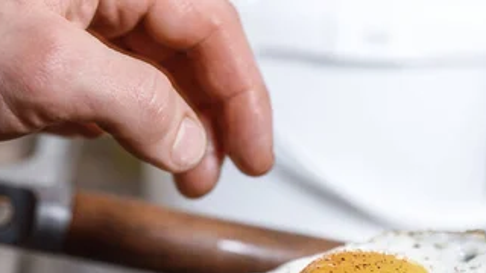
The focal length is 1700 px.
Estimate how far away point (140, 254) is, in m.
0.68
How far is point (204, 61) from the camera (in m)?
0.68
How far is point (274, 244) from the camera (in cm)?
67.8
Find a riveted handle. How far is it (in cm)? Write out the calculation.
Pixel: (178, 240)
Endpoints: (69, 228), (333, 246)
Size in the image = √((333 - 69)² + (246 - 228)²) = 265 px
True size ≈ 10.6 cm
Depth = focal length · true size / size in the image = 1700 · 10.6 / 265 = 68.0 cm
